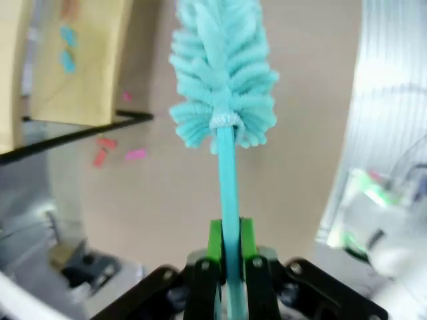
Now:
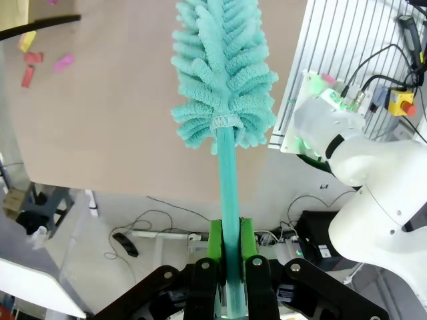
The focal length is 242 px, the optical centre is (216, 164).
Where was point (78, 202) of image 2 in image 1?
[124, 270]
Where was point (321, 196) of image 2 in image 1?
[369, 283]
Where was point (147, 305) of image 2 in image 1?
on the gripper
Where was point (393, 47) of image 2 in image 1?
out of view
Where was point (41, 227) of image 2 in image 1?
[85, 282]
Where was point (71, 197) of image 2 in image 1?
[117, 265]
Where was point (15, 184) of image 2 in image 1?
[65, 239]
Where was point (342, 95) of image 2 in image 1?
[386, 189]
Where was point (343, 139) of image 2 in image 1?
[382, 233]
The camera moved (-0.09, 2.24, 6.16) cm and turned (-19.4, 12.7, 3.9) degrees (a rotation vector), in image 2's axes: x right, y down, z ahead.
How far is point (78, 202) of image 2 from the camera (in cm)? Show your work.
In image 1: (124, 270)
Lens distortion: too large to triangulate
Depth ≈ 171.7 cm
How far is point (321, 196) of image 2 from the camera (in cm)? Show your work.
In image 1: (369, 283)
Lens distortion: too large to triangulate
Depth ≈ 180.7 cm
